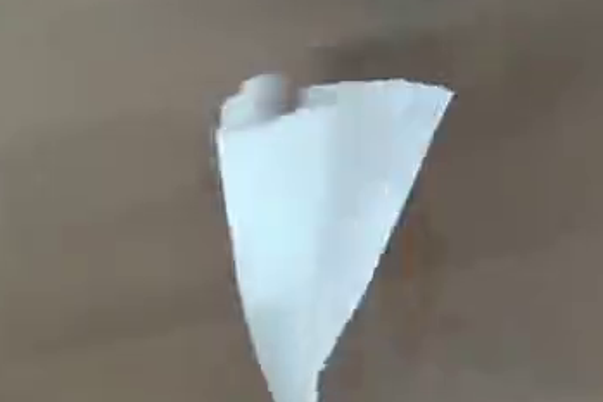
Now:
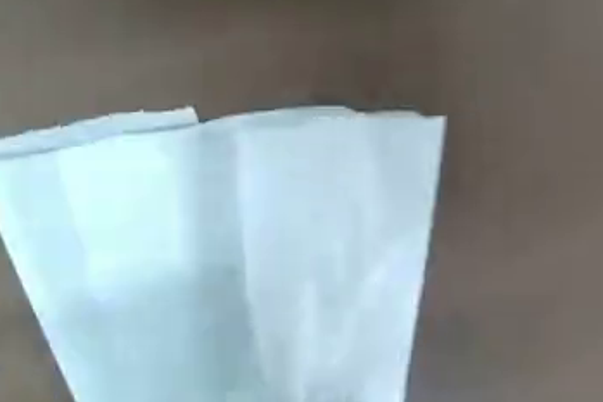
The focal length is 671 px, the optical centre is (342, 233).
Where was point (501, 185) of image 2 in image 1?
[552, 168]
